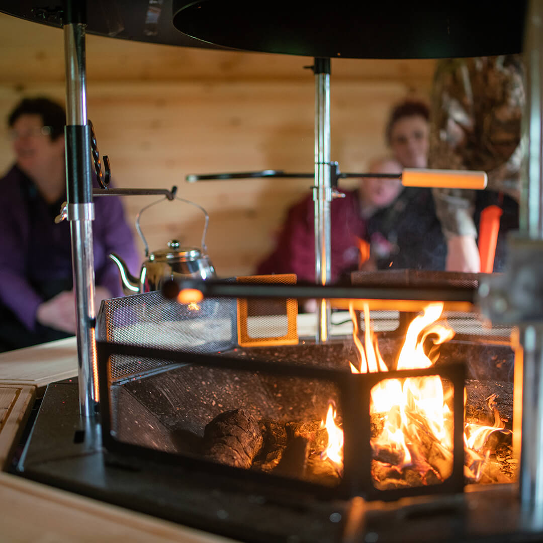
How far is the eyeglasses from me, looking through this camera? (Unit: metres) about 3.35 metres
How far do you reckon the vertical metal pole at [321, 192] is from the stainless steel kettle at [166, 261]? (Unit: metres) about 0.38 metres
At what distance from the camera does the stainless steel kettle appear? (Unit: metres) about 1.88 metres
